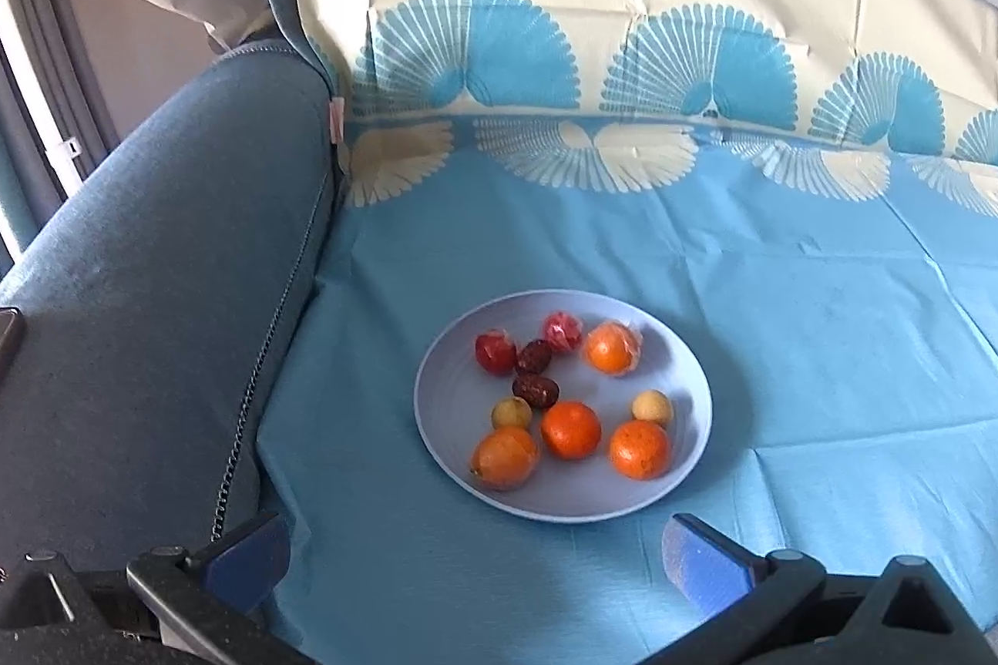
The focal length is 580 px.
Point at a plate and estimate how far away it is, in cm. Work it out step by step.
Position in the image: (455, 391)
Opposite edges: (414, 406), (711, 406)
Span in pixels = 711 - 414 = 297 px
Physical span ~ 19.9 cm
Distance from the camera = focal length * physical span / span in pixels = 580 * 19.9 / 297 = 38.9 cm
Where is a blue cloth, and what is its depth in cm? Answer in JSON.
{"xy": [904, 350], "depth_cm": 41.2}
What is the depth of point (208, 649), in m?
0.065
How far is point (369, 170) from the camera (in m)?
0.653
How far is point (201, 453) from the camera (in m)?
0.297
